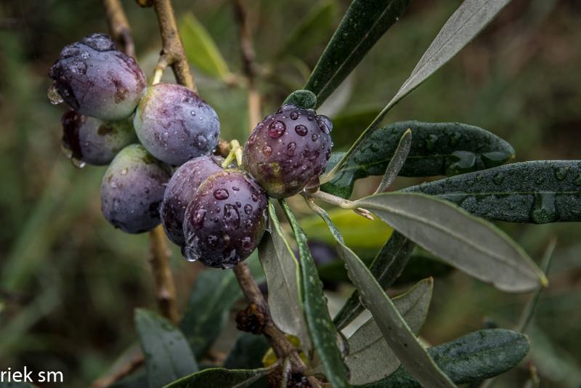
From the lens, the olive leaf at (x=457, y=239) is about 0.168 m away.
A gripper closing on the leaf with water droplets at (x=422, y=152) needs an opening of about 0.013 m.
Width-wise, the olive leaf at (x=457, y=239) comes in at 0.010 m.
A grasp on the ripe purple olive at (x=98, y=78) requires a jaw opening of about 0.018 m.
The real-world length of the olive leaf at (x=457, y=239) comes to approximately 0.039 m.
